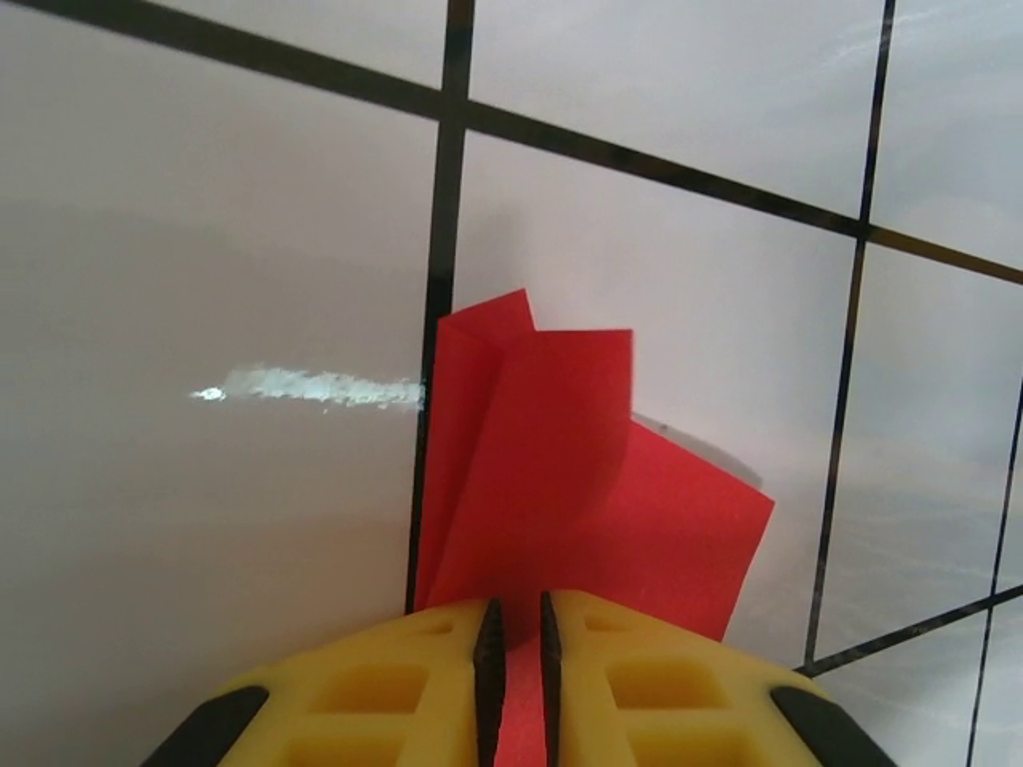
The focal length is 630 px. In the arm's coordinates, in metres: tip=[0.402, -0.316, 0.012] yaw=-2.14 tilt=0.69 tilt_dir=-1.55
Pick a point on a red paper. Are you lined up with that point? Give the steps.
Red paper: at (552, 494)
Where the gripper would land, going straight down: (511, 613)
Error right in the image ~ 0.007 m
Error up in the image ~ 0.017 m
Image right, in the arm's axes = (cos(yaw), sin(yaw)) = (cos(-2.14), sin(-2.14)) = (-0.539, -0.842)
Image up, in the arm's axes = (-sin(yaw), cos(yaw)) = (0.842, -0.539)
Move = error right * image right + error up * image up = 0.007 * (-0.539, -0.842) + 0.017 * (0.842, -0.539) = (0.011, -0.015) m
Goal = tip + move = (0.402, -0.316) + (0.011, -0.015) = (0.413, -0.331) m
Length of the move = sqrt(0.011**2 + (-0.015)**2) = 0.019 m
Lined up (within 0.02 m)? 0.019 < 0.02, so yes
